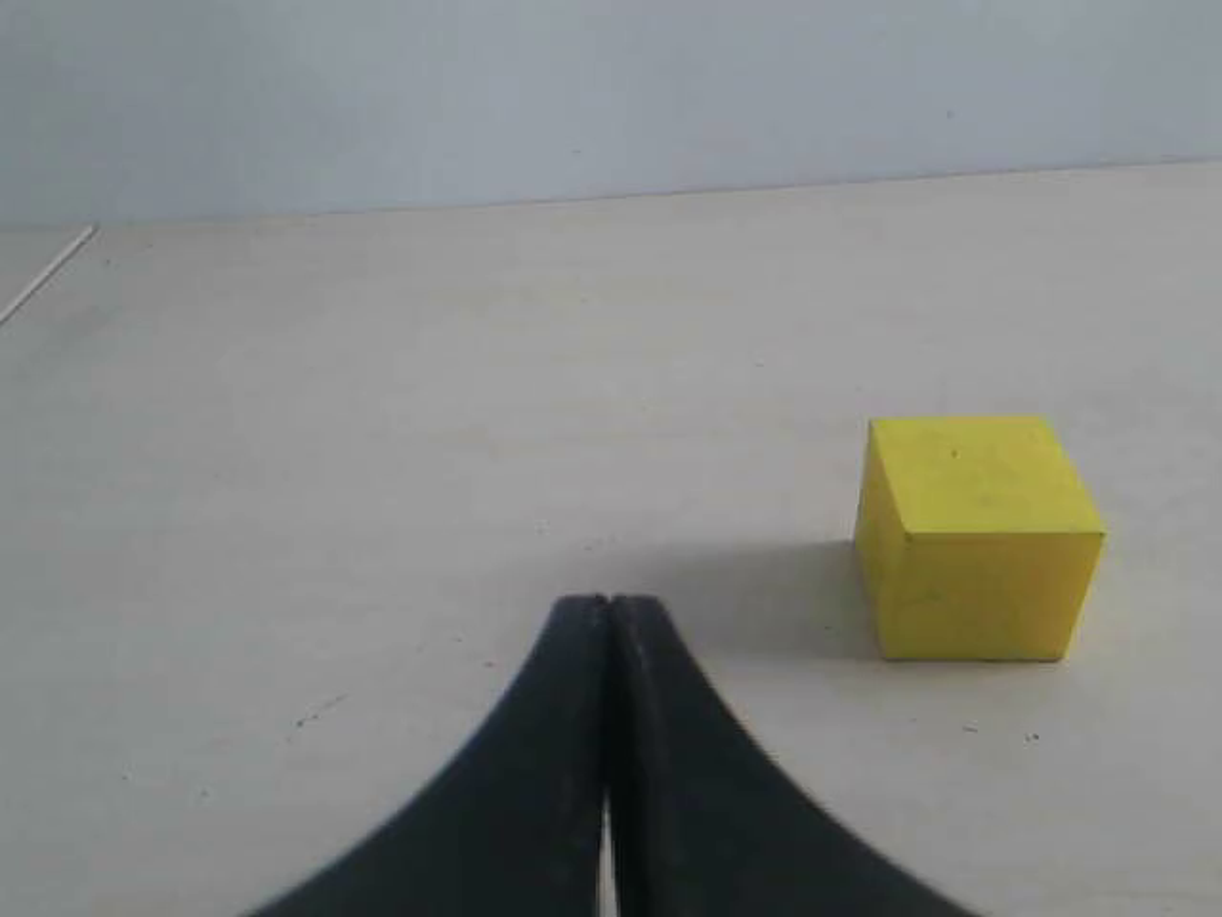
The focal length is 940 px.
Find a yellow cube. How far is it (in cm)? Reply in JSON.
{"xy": [978, 539], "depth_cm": 28.6}
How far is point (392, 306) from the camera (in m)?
0.558
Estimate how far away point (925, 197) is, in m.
0.629
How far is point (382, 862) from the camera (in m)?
0.064
